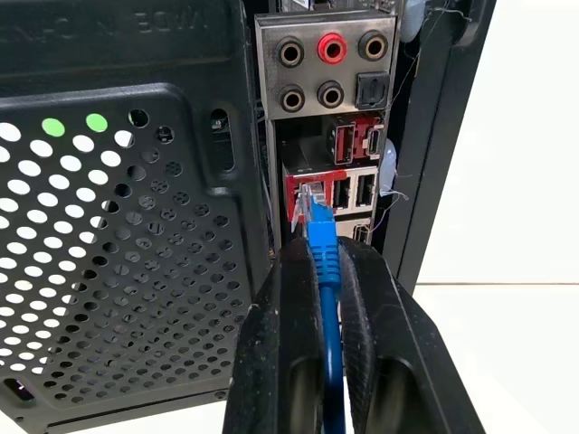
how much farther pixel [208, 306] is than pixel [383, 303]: 99 millimetres
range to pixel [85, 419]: 192 millimetres
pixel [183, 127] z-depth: 111 millimetres
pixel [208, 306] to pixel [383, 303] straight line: 115 millimetres
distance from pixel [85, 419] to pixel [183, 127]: 178 millimetres
